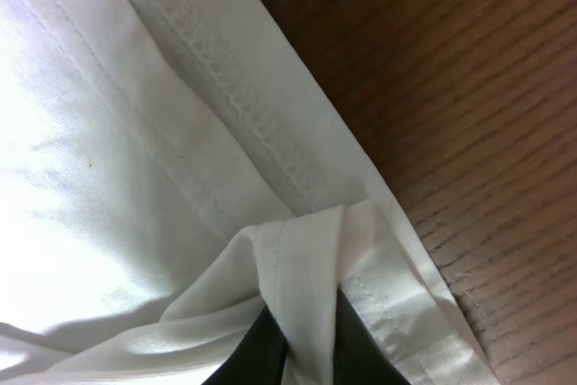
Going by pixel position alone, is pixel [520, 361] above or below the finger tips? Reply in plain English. In the frame, pixel [520, 361] is below the finger tips.
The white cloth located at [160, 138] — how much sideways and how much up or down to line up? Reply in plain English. Adjust 3.6 centimeters to the left and 4.8 centimeters up.
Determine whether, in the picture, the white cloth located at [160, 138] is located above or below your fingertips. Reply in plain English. In the picture, the white cloth located at [160, 138] is above the fingertips.
